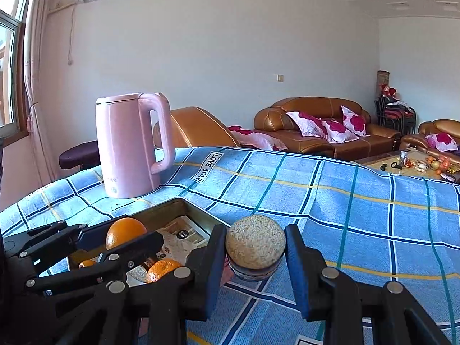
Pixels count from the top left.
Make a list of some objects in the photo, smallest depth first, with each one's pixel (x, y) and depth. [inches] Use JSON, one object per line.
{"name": "orange fruit", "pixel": [124, 230], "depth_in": 5.7}
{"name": "rectangular metal tray", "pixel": [155, 217], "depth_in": 12.2}
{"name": "pink electric kettle", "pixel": [130, 169], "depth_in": 16.0}
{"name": "brown leather sofa", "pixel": [192, 127], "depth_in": 48.9}
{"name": "pink and white pillow", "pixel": [258, 140], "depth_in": 60.6}
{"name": "pink and white pillow", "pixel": [309, 125], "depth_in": 89.6}
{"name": "pink and white pillow", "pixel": [336, 132], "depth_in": 94.5}
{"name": "brown leather sofa", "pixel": [274, 120], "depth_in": 96.1}
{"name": "pink and white pillow", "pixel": [355, 123], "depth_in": 109.4}

